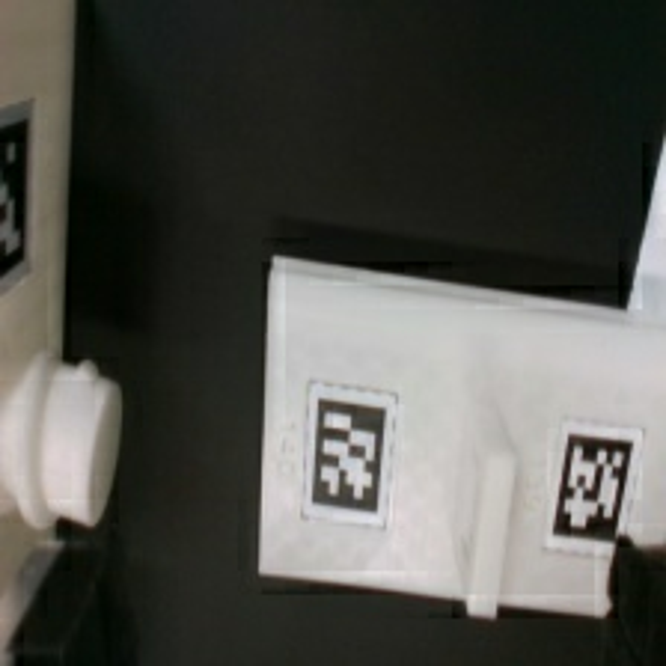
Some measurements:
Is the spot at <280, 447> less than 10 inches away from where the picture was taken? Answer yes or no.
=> Yes.
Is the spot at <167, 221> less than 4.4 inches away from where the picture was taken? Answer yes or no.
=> No.
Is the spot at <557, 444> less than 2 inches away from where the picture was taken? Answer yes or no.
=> No.
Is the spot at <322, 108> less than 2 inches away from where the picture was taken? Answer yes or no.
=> No.
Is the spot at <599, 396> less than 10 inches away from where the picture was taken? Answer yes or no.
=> Yes.
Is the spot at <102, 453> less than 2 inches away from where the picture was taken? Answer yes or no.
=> No.
